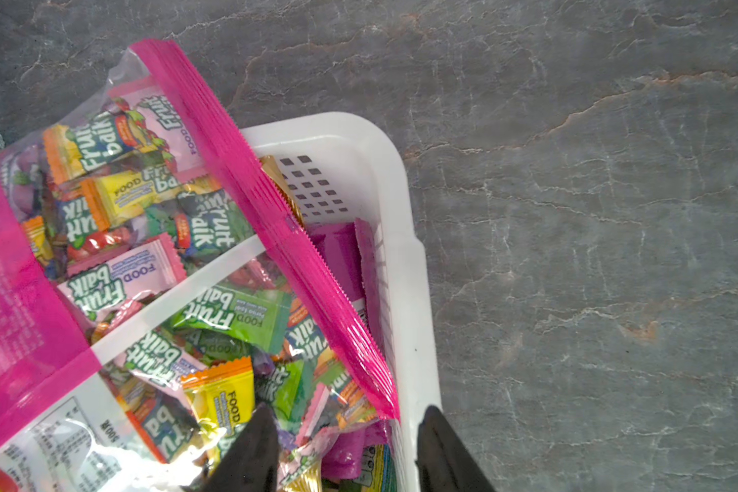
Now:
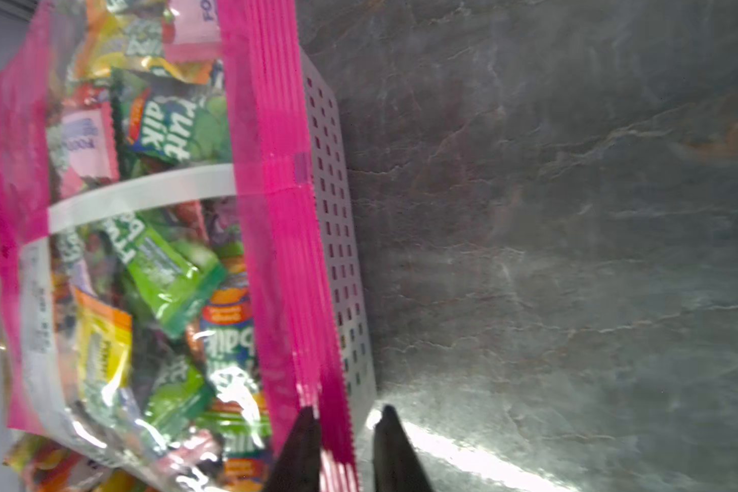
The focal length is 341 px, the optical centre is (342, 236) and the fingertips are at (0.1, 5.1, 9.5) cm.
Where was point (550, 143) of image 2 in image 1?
[544, 307]
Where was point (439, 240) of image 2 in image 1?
[457, 364]
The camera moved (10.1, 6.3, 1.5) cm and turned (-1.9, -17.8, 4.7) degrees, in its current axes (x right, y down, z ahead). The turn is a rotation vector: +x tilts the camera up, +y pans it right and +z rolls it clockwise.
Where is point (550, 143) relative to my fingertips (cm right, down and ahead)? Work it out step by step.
Match in image 1: (544, 307)
Lens distortion: small
Without the rotation = (544, 307) rotated by (1.9, 17.8, -4.7) degrees = (731, 288)
Shift in x = 731 - 550 = 181 px
Pixels from centre = 731 - 342 = 389 px
Depth = (focal length × move right - pixels from centre × move ahead) / shift = (341 × 10.1 - 389 × 1.5) / 181 = (3444.1 - 583.5) / 181 = 2860.6 / 181 = 15.8 cm
Right of the camera ≈ 9.7 cm
Down from the camera ≈ -4.0 cm
From the fingertips = (right, down, depth) - fingertips = (9.7, -4.0, 15.8) - (0.1, 5.1, 9.5) = (9.6, -9.1, 6.3) cm
Is that point where the fingertips would close? no
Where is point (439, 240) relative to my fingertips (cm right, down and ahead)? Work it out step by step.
Match in image 1: (457, 364)
Lens distortion: small
Without the rotation = (457, 364) rotated by (1.9, 17.8, -4.7) degrees = (603, 357)
Shift in x = 603 - 439 = 164 px
Pixels from centre = 603 - 342 = 261 px
Depth = (focal length × move right - pixels from centre × move ahead) / shift = (341 × 10.1 - 261 × 1.5) / 164 = (3444.1 - 391.5) / 164 = 3052.6 / 164 = 18.6 cm
Right of the camera = (x - centre x) × depth / focal length = (439 - 342) × 18.6 / 341 = 5.3 cm
Down from the camera = (y - centre y) × depth / focal length = (240 - 236) × 18.6 / 341 = 0.2 cm
From the fingertips = (right, down, depth) - fingertips = (5.3, 0.2, 18.6) - (0.1, 5.1, 9.5) = (5.2, -4.9, 9.1) cm
Is that point where the fingertips would close? no
